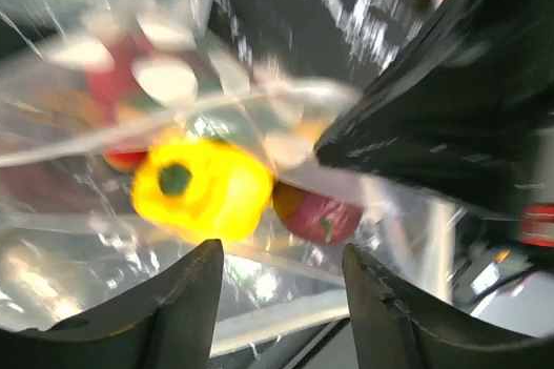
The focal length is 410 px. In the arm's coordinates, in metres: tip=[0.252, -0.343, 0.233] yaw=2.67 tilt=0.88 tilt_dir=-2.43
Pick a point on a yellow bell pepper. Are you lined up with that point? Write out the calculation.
Yellow bell pepper: pixel (204, 187)
Spot straight below the gripper: (215, 221)
Gap right in the image ~ -0.007 m
Gap up in the image ~ 0.020 m
Image right, in the arm's axes = (cos(yaw), sin(yaw)) = (cos(2.67), sin(2.67)) = (-0.891, 0.454)
Image up, in the arm's axes = (-sin(yaw), cos(yaw)) = (-0.454, -0.891)
Move = gap right * image right + gap up * image up = -0.007 * (-0.891, 0.454) + 0.020 * (-0.454, -0.891) = (-0.003, -0.021) m
New position = tip + move = (0.252, -0.343) + (-0.003, -0.021) = (0.249, -0.364) m
Length of the move = sqrt((-0.003)**2 + (-0.021)**2) = 0.021 m
Lined up (within 0.02 m)? 0.021 >= 0.02, so no
